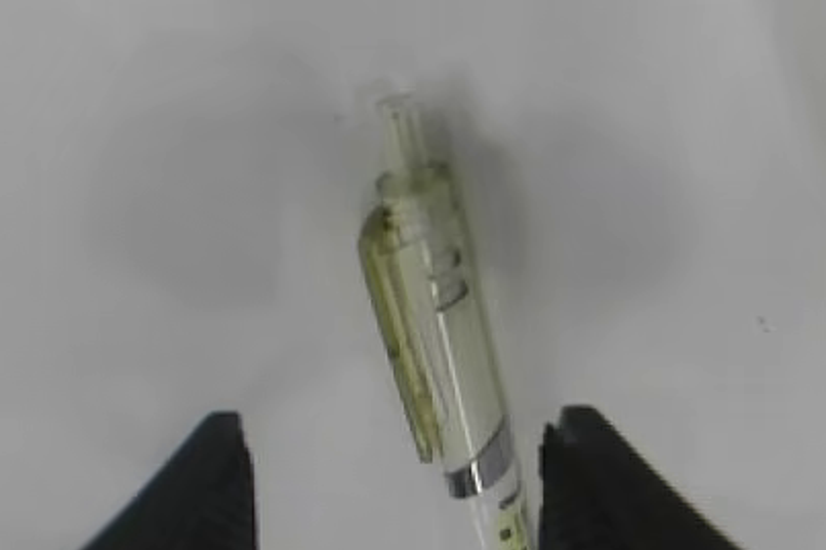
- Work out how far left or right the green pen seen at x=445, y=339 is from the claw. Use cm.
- right by 0.8 centimeters
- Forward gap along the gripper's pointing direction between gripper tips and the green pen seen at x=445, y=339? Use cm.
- 2.7 centimeters
